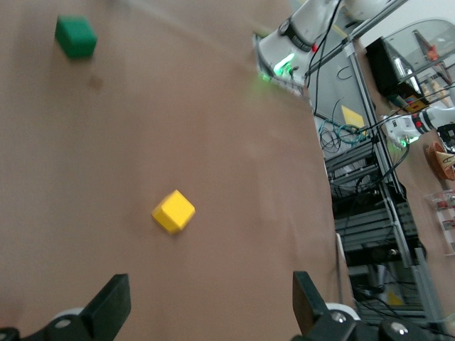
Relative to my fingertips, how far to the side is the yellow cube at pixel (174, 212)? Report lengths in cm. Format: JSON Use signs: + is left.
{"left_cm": 9.1}
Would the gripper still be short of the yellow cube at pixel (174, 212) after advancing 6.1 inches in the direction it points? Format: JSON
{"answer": true}
